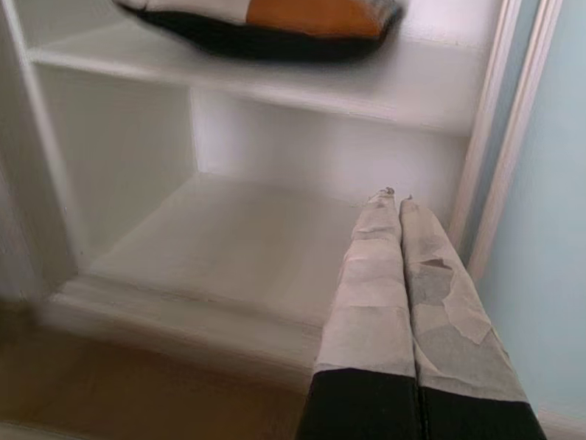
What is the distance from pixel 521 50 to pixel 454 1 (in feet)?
1.60

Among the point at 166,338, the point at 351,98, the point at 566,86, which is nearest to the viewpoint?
the point at 566,86

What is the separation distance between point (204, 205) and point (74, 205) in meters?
0.31

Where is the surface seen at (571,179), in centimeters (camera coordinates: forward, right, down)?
(53.6, 33.5, -5.0)

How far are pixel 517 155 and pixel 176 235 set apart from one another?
0.79 meters

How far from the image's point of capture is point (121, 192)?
3.574 ft

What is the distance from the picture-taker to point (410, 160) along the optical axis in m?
1.09

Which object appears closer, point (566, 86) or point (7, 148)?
point (566, 86)

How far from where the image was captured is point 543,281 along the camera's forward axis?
0.61m

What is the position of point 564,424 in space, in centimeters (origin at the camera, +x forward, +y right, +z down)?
(70.4, 43.8, 33.0)

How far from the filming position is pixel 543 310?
63.4cm

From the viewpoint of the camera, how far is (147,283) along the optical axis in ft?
3.28

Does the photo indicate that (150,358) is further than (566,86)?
Yes

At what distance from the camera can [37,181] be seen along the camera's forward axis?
0.91 m

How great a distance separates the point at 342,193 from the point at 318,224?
13.2 cm

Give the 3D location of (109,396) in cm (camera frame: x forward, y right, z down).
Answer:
(85.2, -31.3, 30.6)

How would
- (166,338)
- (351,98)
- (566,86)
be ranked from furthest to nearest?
(166,338) → (351,98) → (566,86)

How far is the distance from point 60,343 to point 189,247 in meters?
0.31

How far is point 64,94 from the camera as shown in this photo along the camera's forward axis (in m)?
0.89

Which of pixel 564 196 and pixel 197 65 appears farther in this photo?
pixel 197 65

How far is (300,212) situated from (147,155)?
0.37 m

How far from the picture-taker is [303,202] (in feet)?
3.96

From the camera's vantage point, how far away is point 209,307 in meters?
0.94
